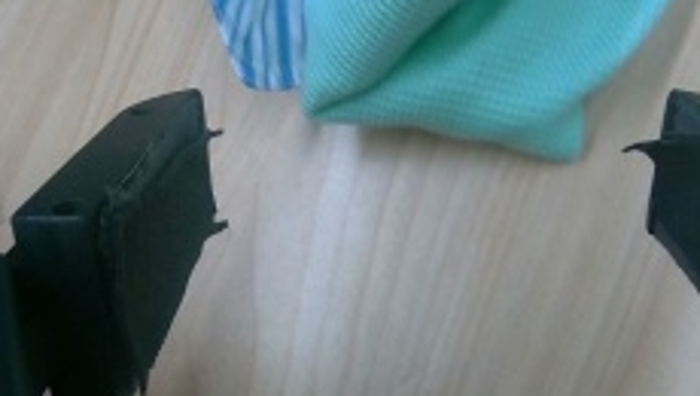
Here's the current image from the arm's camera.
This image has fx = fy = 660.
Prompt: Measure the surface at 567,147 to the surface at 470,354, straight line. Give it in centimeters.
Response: 6.4 cm

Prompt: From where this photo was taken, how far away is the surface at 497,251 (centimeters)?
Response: 18.8 cm

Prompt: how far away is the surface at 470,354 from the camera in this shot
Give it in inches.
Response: 7.3 in

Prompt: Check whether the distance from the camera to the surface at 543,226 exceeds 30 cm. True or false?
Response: false

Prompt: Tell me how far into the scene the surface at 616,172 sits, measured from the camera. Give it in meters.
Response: 0.180 m

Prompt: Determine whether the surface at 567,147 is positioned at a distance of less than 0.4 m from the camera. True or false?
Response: true

